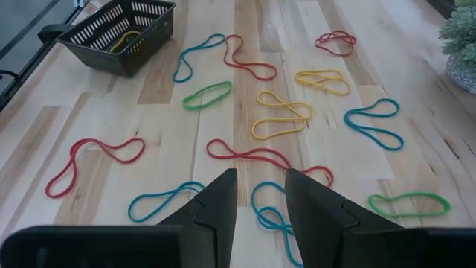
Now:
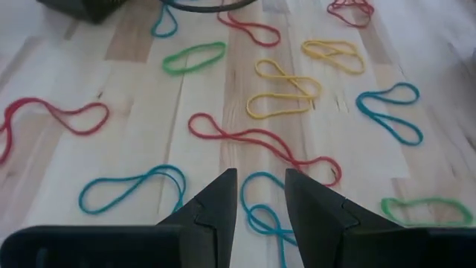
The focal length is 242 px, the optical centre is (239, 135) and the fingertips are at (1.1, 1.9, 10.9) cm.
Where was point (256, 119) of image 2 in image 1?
[260, 140]
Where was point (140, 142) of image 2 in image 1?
[170, 165]
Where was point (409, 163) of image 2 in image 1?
[392, 165]
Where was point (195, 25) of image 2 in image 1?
[206, 70]
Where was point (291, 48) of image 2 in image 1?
[286, 80]
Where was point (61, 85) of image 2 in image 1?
[108, 128]
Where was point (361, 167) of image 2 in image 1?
[351, 172]
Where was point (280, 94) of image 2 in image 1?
[278, 118]
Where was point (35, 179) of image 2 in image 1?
[95, 199]
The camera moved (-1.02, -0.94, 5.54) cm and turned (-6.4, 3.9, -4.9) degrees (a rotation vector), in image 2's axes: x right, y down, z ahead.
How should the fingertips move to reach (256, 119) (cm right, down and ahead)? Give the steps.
In image 1: (260, 140)
Lens distortion: small
Corrected for the turn = (260, 140) rotated by (6.4, -3.9, 4.9) degrees = (244, 114)
Disparity in x = 244 - 256 = -12 px
Pixels from centre = 244 - 239 = 5 px
Depth = (focal length * move right - pixels from centre * move ahead) / disparity = (242 * (-1.02) - 5 * 5.54) / (-12) = (-246.84 - 27.7) / (-12) = -274.54 / (-12) = 22.9 cm
Right of the camera = (x - centre x) * depth / focal length = (256 - 239) * 22.9 / 242 = 1.6 cm
Down from the camera = (y - centre y) * depth / focal length = (119 - 135) * 22.9 / 242 = -1.5 cm
From the fingertips = (right, down, depth) - fingertips = (1.6, -1.5, 22.9) - (1.1, 1.9, 10.9) = (0.5, -3.4, 12.0) cm
Between the fingers? no
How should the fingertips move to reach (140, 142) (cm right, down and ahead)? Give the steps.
In image 1: (170, 165)
Lens distortion: small
Corrected for the turn = (170, 165) rotated by (6.4, -3.9, 4.9) degrees = (151, 131)
Disparity in x = 151 - 140 = 11 px
Pixels from centre = 151 - 239 = -88 px
Depth = (focal length * move right - pixels from centre * move ahead) / disparity = (242 * (-1.02) - (-88) * 5.54) / 11 = (-246.84 - (-487.52)) / 11 = 240.68 / 11 = 21.9 cm
Right of the camera = (x - centre x) * depth / focal length = (140 - 239) * 21.9 / 242 = -9.0 cm
Down from the camera = (y - centre y) * depth / focal length = (142 - 135) * 21.9 / 242 = 0.6 cm
From the fingertips = (right, down, depth) - fingertips = (-9.0, 0.6, 21.9) - (1.1, 1.9, 10.9) = (-10.1, -1.3, 11.0) cm
Between the fingers? no
